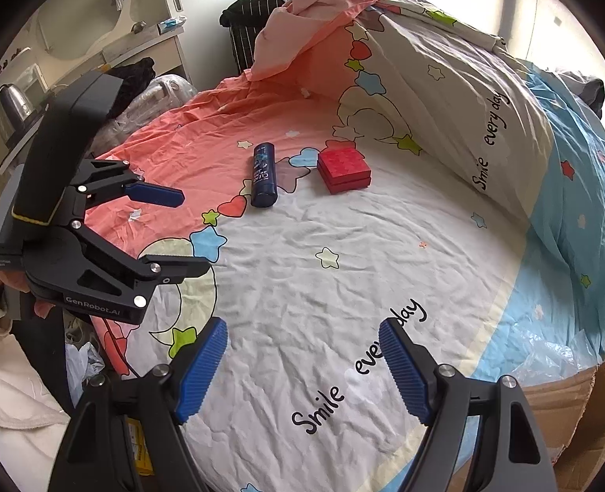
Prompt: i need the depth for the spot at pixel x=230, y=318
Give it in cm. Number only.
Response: 27.3

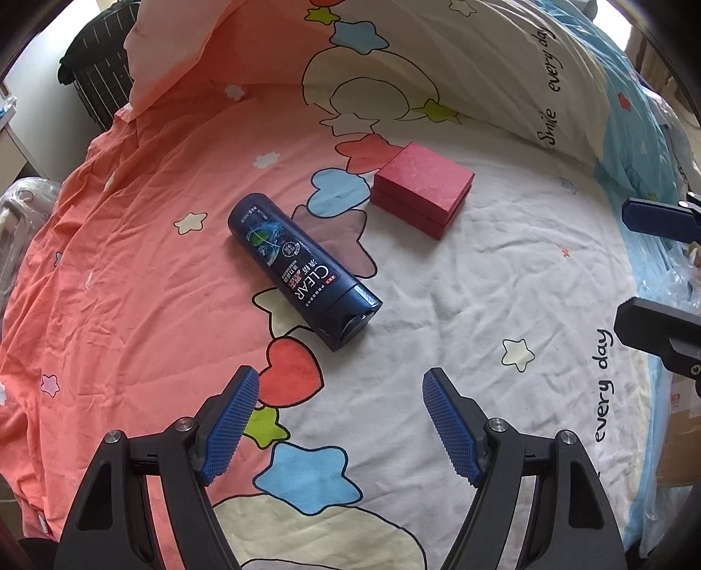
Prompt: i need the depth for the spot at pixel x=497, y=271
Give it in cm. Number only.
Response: 19.4

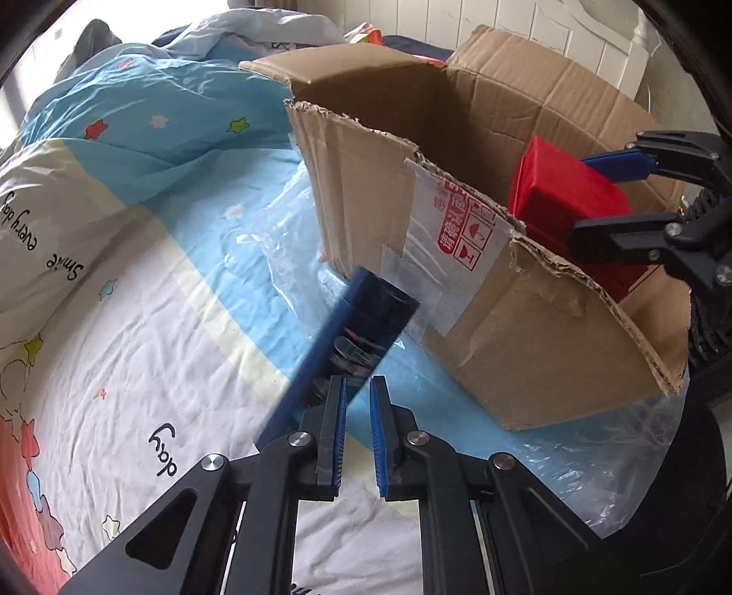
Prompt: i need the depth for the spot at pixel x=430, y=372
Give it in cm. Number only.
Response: 20.1

